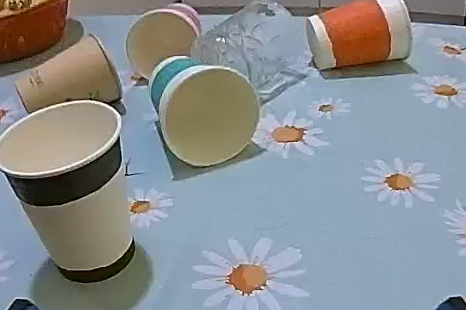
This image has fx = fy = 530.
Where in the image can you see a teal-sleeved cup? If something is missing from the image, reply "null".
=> (x=205, y=110)
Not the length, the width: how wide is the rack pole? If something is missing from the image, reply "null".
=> null
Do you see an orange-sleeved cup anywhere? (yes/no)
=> yes
